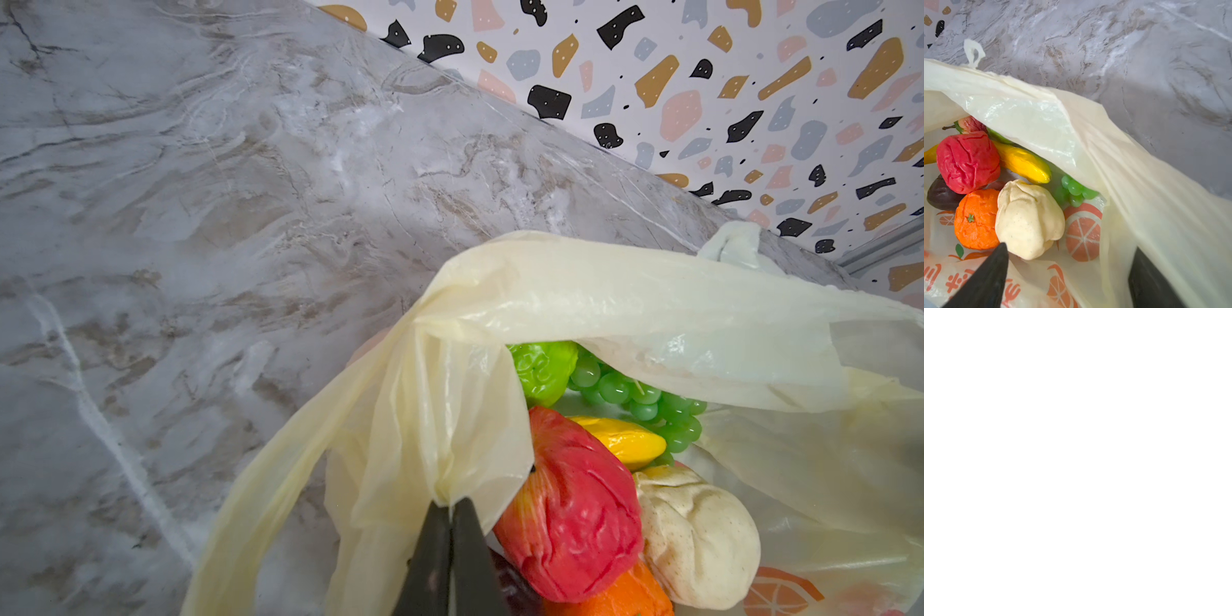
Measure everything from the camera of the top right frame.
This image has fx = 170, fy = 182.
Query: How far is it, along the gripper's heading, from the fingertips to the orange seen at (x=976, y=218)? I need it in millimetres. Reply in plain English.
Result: In the gripper's forward direction, the gap from the tips to the orange seen at (x=976, y=218) measures 82mm.
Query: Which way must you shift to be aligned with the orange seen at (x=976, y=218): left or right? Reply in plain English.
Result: To reach the orange seen at (x=976, y=218), the hand has to go left.
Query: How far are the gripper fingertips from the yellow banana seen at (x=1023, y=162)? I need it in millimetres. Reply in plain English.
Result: Right now, the yellow banana seen at (x=1023, y=162) is 135mm from the gripper tips.
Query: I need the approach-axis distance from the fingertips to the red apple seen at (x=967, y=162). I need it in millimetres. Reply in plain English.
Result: The along-axis distance from the fingertips to the red apple seen at (x=967, y=162) works out to 102mm.
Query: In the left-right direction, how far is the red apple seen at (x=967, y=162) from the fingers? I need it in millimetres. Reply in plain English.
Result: In the left-right direction, the red apple seen at (x=967, y=162) is displaced from the claw by 110mm left.
